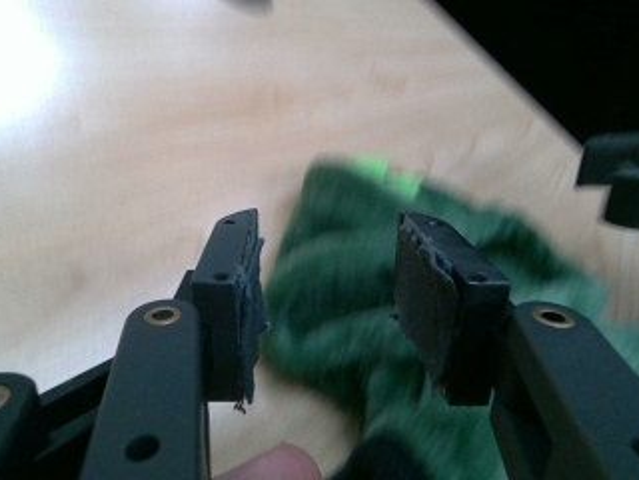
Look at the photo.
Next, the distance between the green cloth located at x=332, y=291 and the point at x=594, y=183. 14.7 centimetres
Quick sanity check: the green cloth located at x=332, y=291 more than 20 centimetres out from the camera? No
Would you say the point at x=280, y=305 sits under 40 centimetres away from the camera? Yes
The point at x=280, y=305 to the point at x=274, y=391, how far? 2.7 centimetres
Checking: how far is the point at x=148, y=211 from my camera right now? 14.8 centimetres
